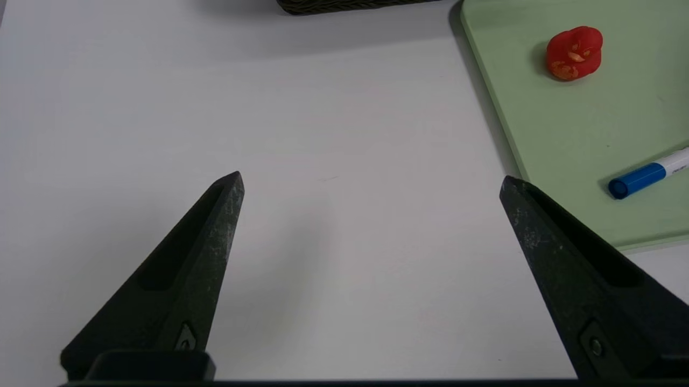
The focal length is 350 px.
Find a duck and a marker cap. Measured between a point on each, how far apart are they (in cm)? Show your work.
Duck: at (574, 52), depth ~ 28.7 cm
Marker cap: at (637, 180), depth ~ 26.2 cm
Difference in the image plane ~ 11.3 cm
Depth difference = 28.7 - 26.2 = 2.5 cm
Distance = sqrt(difference in the image plane**2 + depth difference**2) = sqrt(11.3**2 + 2.5**2) = 11.6 cm
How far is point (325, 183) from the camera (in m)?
0.27
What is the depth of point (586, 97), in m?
0.31
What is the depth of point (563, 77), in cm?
30.8
